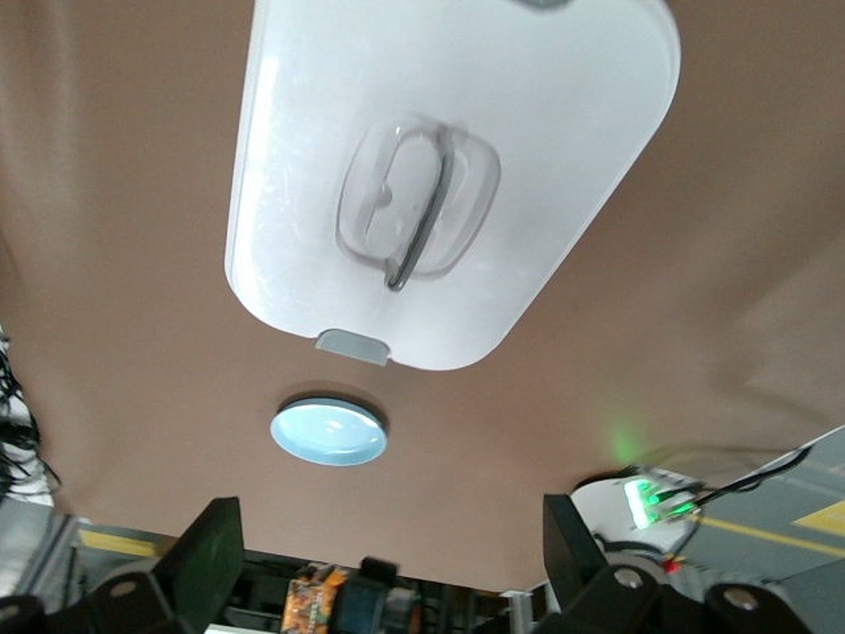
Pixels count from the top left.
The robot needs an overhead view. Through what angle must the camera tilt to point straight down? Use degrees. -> 46
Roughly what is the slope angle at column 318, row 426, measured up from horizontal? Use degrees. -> 1
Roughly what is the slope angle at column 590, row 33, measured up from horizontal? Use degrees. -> 1
